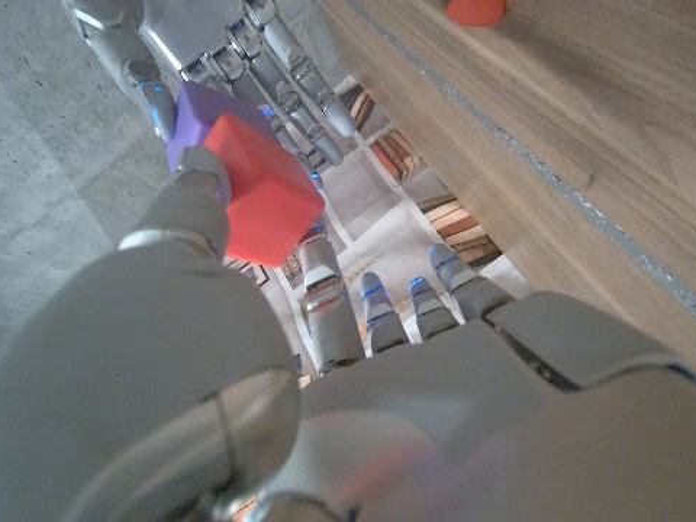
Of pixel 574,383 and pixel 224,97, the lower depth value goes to pixel 574,383.
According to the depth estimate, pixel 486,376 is 6.1 centimetres from the camera.
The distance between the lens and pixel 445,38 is 32.9 centimetres.
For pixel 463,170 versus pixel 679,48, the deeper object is pixel 463,170.
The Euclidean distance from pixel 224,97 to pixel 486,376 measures 18.0 centimetres.
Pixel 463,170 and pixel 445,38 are 19.8 centimetres apart.
